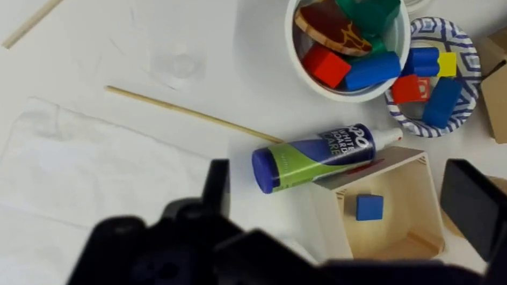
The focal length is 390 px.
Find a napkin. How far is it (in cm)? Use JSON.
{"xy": [92, 192], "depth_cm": 41.4}
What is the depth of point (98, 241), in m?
0.101
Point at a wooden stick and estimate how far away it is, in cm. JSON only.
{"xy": [194, 114], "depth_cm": 43.8}
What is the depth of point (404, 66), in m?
0.501
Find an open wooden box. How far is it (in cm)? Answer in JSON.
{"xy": [392, 204], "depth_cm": 51.3}
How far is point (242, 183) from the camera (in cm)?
46.2
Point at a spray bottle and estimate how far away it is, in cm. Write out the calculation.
Location: (314, 155)
Edges: (322, 133), (333, 173)
Size in the image = sqrt((333 - 322)**2 + (173 - 133)**2) = 41 px
Real size ~ 4.7 cm
Depth = focal length * real size / size in the image = 390 * 4.7 / 41 = 44.7 cm
